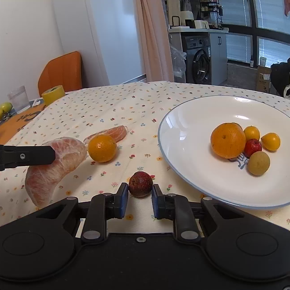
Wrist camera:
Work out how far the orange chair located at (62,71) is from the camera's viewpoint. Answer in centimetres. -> Estimated at 97.9 cm.
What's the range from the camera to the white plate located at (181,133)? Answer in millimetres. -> The white plate located at (181,133) sits about 213 mm away.
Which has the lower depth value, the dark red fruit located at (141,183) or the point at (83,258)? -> That's the point at (83,258).
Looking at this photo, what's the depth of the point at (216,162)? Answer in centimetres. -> Somewhere near 18.3 cm.
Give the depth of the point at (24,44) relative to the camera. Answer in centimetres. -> Around 83.4 cm.
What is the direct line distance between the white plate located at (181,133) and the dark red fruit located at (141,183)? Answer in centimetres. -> Roughly 9.7 cm in a straight line.
